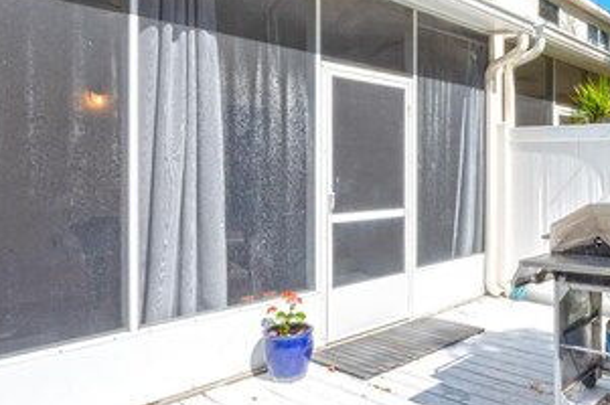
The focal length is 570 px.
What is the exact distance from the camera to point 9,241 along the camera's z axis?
3.13 metres

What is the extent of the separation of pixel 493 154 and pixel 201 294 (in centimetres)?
332

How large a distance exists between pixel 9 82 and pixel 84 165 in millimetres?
508

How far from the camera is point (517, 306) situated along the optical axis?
210 inches

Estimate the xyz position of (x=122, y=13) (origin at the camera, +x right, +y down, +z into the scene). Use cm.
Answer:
(-96, -105, 338)

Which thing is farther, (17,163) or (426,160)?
(426,160)

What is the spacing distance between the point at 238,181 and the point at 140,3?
3.87ft

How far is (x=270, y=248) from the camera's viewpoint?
4.04 metres

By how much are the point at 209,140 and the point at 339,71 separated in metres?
1.25

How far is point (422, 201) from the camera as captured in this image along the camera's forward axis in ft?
16.7

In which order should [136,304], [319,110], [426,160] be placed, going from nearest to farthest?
[136,304] → [319,110] → [426,160]

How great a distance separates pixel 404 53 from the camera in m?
4.87

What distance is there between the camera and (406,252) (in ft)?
16.2

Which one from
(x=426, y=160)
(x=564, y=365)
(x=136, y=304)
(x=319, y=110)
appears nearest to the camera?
(x=564, y=365)

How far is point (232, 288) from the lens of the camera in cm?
389

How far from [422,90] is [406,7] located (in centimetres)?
75

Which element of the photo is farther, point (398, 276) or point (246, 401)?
point (398, 276)

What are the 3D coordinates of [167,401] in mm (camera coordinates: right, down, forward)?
(-731, 1131, 3645)

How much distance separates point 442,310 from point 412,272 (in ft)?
1.96

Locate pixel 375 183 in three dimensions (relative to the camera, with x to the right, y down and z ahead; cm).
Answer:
(61, -16, 470)

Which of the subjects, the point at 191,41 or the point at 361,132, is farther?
the point at 361,132

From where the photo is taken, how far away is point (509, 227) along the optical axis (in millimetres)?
5647

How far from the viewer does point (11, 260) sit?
3.14 metres
